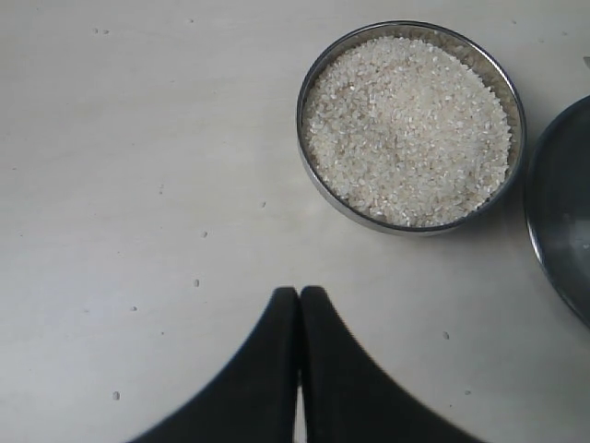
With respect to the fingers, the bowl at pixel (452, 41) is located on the right.
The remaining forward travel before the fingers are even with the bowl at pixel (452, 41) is 21.1 cm.
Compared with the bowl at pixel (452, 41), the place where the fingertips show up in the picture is lower.
